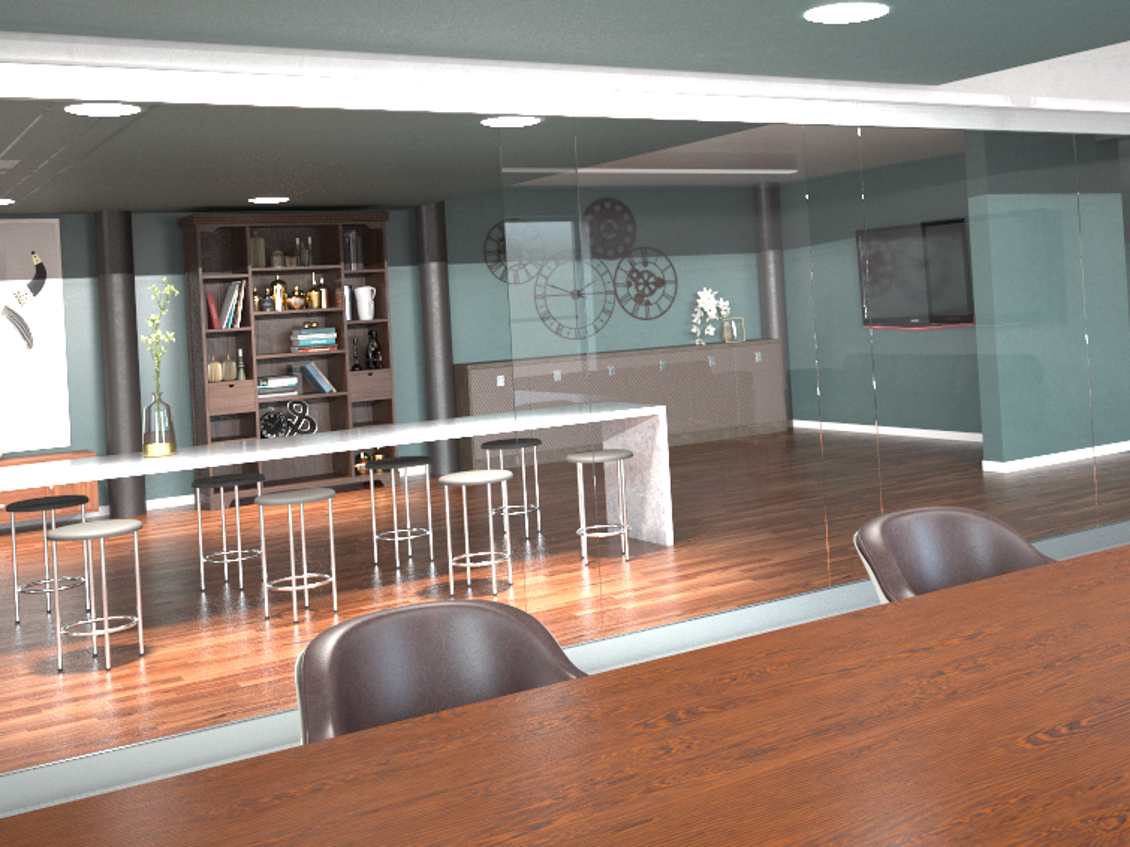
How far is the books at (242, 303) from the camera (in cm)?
918.6
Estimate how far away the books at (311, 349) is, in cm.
949.0
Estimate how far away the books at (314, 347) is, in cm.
949.3
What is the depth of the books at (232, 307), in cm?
916.3
